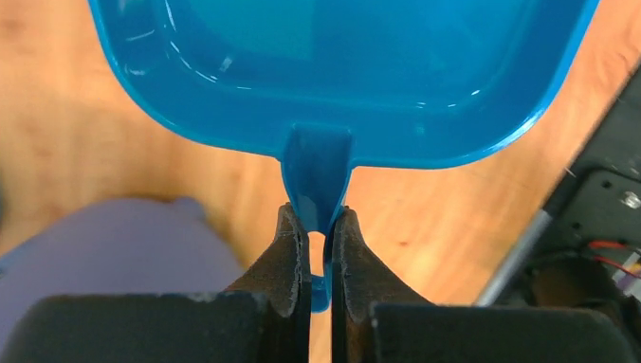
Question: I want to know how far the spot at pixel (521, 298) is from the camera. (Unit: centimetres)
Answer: 36.5 centimetres

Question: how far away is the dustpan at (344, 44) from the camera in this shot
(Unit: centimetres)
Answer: 11.6 centimetres

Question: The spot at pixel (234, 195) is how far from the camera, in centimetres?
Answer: 37.8 centimetres

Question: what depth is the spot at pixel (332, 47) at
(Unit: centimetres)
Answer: 11.7 centimetres

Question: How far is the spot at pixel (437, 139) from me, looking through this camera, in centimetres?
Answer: 11.3 centimetres

